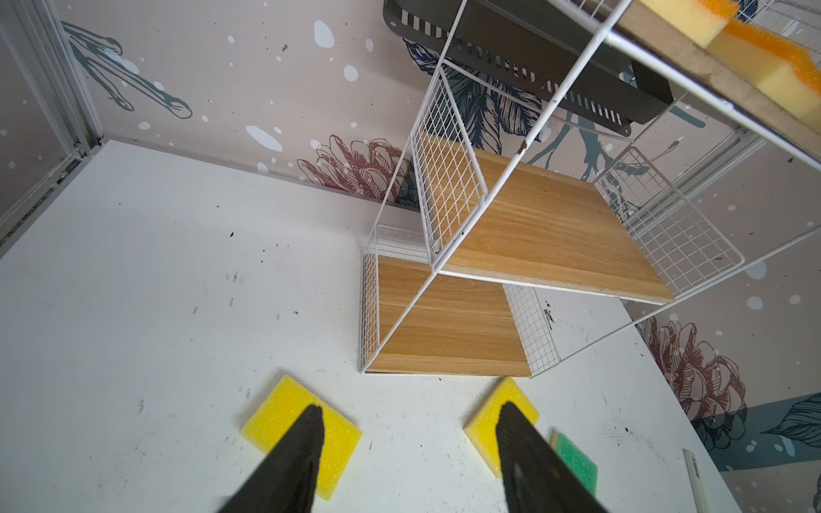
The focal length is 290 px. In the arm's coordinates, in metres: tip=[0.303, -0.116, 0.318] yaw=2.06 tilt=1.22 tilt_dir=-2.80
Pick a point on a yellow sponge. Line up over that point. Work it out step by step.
Yellow sponge: pixel (289, 399)
Where the gripper would land: (300, 495)
Error right in the image ≈ -0.033 m
Error up in the image ≈ 0.079 m
Image right, in the arm's axes = (cos(yaw), sin(yaw)) = (cos(2.06), sin(2.06)) = (-0.470, 0.883)
Image up, in the arm's axes = (-sin(yaw), cos(yaw)) = (-0.883, -0.470)
Move = error right × image right + error up × image up = -0.033 × (-0.470, 0.883) + 0.079 × (-0.883, -0.470) = (-0.054, -0.066) m
Target = tip + move = (0.303, -0.116) + (-0.054, -0.066) = (0.249, -0.182) m
Distance to move = √((-0.054)² + (-0.066)²) = 0.085 m
Already lined up (within 0.02 m)? 0.085 ≥ 0.02, so no
